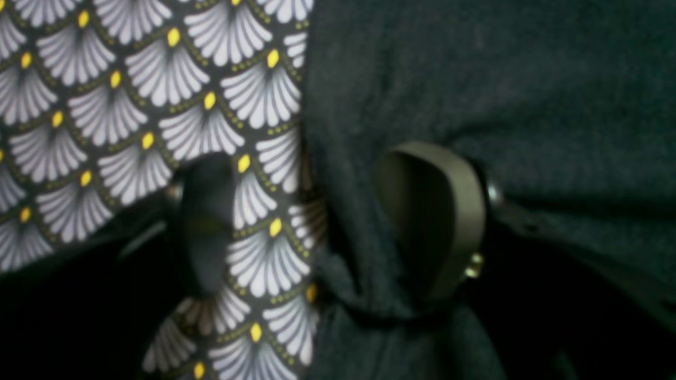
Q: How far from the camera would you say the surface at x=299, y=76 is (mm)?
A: 128
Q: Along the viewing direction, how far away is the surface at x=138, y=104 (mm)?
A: 133
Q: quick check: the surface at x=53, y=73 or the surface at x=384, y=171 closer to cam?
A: surface at x=384, y=171
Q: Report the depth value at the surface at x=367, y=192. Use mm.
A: 107
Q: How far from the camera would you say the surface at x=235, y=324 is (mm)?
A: 130
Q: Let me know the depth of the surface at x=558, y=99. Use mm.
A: 108
